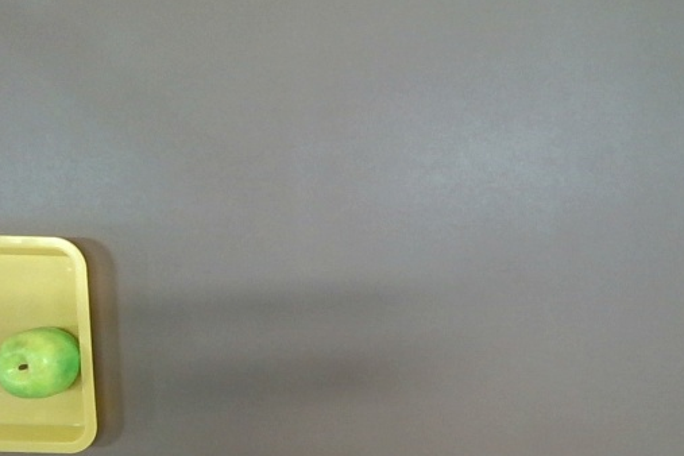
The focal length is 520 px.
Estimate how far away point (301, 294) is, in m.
0.63
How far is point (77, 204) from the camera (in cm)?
61.8
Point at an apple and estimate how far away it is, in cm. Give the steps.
Location: (38, 364)
Edges: (37, 328), (37, 397)
Size in the image = 397 - 328 = 69 px
Real size ≈ 7.8 cm
Distance from the camera = focal length · real size / size in the image = 520 · 7.8 / 69 = 58.8 cm
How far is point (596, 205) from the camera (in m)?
0.60
